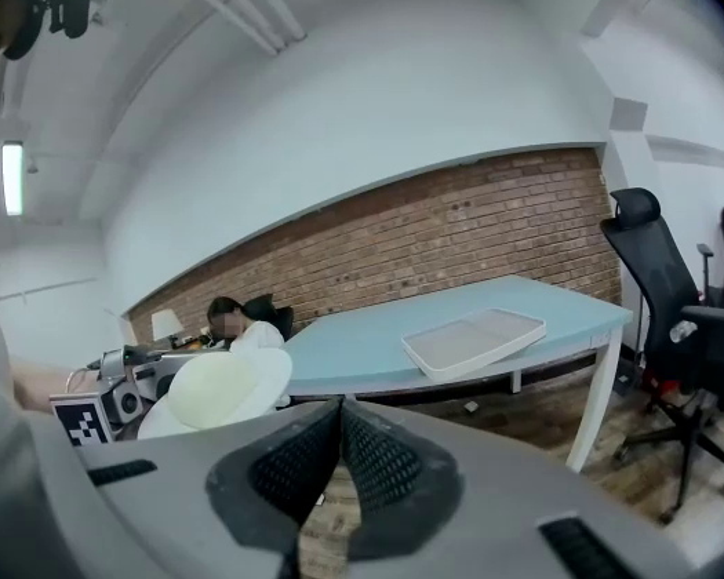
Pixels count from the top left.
Distance from camera to the surface at (159, 301) minus distance to the table at (379, 330): what is it? (Unit: millimetres) Roughly is fine.
Answer:
Depth difference is 1019 mm.
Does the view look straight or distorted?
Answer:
The view looks curved and distorted, as if through a wide-angle lens.
What's the depth of the surface at (479, 164) in this frame? (Unit: millimetres) Roughly is fine.
Answer:
1018 mm.
How far from the camera would you say the surface at (359, 163) is? (Unit: millimetres) Roughly is fine.
Answer:
1032 mm, roughly.
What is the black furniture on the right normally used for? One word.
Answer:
Sitting
Please give distance of the table at (379, 330) from the surface at (359, 163). (Unit: millimetres) Roughly is fine.
Answer:
Estimated: 876 mm.
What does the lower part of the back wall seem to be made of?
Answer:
It seems to be made of brick.
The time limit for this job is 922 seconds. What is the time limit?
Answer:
The time limit is 922 seconds.
